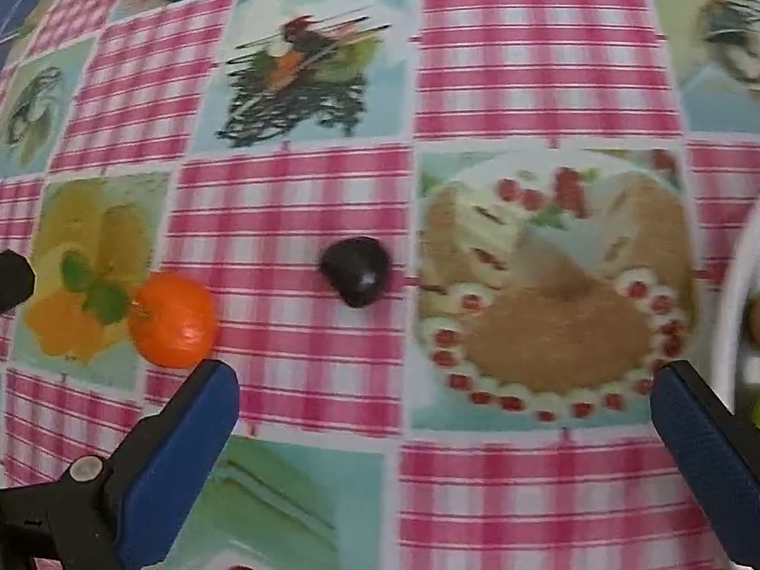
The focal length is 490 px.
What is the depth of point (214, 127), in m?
0.230
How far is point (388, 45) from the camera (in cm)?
23.4
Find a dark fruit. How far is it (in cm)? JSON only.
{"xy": [353, 265], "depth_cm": 17.2}
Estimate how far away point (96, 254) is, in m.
0.213
